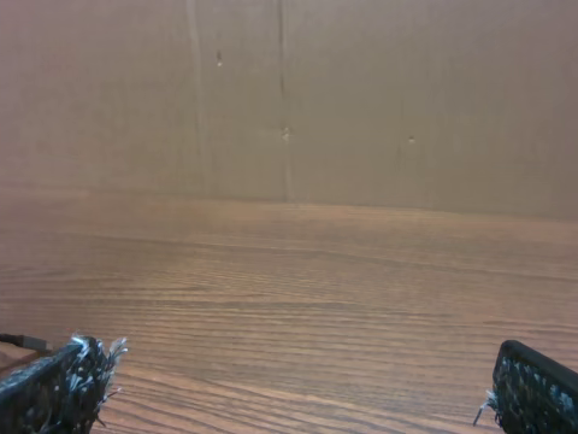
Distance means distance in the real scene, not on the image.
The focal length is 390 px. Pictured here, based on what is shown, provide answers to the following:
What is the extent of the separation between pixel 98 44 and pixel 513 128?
2.107 ft

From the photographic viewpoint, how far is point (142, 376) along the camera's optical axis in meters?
0.332

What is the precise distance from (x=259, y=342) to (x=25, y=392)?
0.305 m

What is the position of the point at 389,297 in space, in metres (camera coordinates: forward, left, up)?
(0.411, -0.107, -0.085)

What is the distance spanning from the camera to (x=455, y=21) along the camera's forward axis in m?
0.495

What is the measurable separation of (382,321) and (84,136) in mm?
608

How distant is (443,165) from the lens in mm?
570

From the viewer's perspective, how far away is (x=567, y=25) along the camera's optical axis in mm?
466

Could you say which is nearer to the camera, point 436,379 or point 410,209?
point 436,379

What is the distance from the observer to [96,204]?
0.681 meters

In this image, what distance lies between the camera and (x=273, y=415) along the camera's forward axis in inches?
11.49

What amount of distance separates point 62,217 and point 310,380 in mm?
515

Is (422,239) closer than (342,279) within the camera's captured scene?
No

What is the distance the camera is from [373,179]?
1.987 feet

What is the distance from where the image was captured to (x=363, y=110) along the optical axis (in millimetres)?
570

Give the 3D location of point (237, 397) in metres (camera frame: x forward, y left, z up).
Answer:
(0.309, 0.040, -0.141)

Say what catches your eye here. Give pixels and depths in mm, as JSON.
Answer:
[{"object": "brown cardboard wall", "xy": [284, 98], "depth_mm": 591}]

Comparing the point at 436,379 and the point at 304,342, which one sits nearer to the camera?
the point at 436,379
